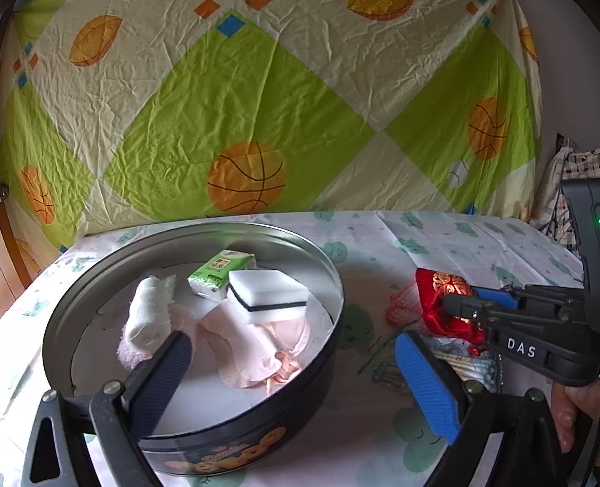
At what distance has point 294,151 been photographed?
1.412 feet

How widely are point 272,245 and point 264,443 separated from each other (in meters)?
0.213

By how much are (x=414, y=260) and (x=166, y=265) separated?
0.336 metres

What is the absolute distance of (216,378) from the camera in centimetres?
17.2

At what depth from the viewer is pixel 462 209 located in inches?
20.62

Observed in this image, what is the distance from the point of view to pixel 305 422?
139mm

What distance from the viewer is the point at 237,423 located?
90 millimetres

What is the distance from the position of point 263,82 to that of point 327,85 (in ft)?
0.350

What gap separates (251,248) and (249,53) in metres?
0.327

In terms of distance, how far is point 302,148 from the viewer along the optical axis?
430 millimetres

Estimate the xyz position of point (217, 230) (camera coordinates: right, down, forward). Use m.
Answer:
(-0.102, -0.017, 0.306)

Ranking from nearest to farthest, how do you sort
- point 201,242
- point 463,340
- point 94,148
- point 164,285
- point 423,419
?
1. point 423,419
2. point 463,340
3. point 164,285
4. point 201,242
5. point 94,148

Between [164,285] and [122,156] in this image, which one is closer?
[164,285]

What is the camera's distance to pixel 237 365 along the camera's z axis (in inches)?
6.82

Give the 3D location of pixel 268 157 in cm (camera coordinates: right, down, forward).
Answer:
(-5.5, -15.2, 42.9)

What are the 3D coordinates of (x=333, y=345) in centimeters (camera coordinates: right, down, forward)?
(2.0, 6.1, 14.4)

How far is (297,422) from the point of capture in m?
0.129

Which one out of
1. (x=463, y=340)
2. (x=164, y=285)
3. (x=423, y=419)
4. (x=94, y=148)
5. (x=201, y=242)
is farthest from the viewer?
(x=94, y=148)

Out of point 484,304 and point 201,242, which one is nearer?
point 484,304

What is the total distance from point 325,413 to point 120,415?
144 mm

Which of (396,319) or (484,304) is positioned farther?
(396,319)

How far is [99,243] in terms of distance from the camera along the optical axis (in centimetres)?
43.2

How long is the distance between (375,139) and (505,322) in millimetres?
406
